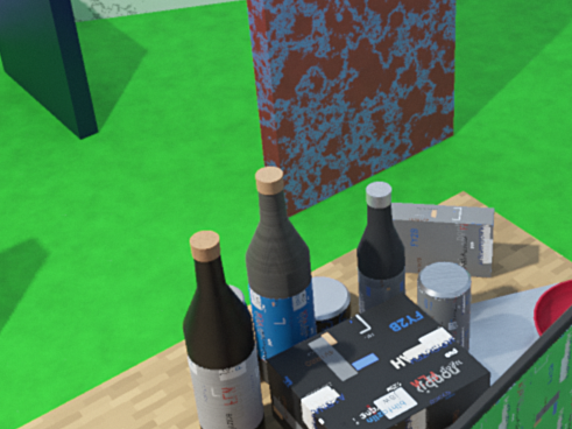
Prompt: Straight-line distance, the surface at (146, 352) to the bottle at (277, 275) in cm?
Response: 132

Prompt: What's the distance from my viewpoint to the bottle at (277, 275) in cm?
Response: 130

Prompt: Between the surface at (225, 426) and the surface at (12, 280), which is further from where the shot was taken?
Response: surface at (12, 280)

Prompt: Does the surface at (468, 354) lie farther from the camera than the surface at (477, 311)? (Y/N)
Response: N

